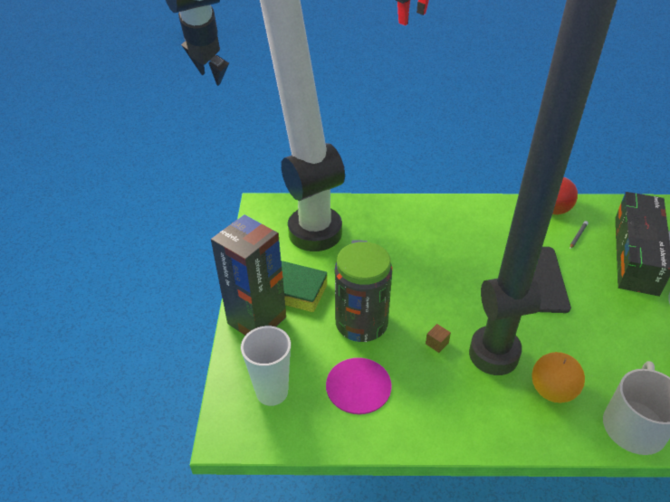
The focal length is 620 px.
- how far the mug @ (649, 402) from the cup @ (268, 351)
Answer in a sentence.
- The direct distance between the mug @ (649, 402) and the cup @ (268, 351) works out to 56 centimetres.
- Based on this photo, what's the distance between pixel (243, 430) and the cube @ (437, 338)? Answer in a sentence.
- As the crow flies, pixel (243, 430) to the cube @ (437, 338) is 33 centimetres.
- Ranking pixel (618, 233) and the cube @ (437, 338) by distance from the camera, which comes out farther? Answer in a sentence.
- Of pixel (618, 233) and the cube @ (437, 338), the one with the larger depth is pixel (618, 233).
